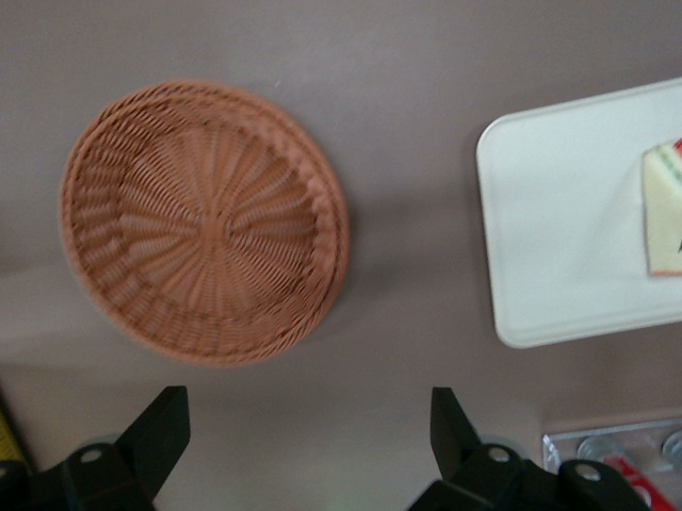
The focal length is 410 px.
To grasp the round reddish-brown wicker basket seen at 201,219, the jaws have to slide left.
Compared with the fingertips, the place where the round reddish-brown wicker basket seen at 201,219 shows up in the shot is higher.
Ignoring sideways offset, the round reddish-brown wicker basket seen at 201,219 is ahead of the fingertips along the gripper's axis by 30 centimetres.
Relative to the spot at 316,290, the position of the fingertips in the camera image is lower.
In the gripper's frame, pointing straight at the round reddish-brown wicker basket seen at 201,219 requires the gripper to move up.
